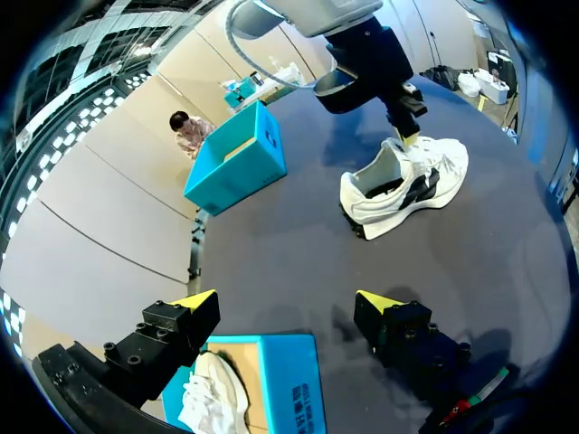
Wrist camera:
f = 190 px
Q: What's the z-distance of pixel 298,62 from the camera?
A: Looks like 161.8 cm.
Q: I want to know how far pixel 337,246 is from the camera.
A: Depth: 34.8 cm.
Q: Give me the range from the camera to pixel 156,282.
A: I'd estimate 135.5 cm.
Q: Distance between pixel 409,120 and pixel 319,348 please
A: 36.8 cm or so.
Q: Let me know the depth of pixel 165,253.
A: Looks like 158.1 cm.
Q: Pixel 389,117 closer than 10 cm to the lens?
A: no
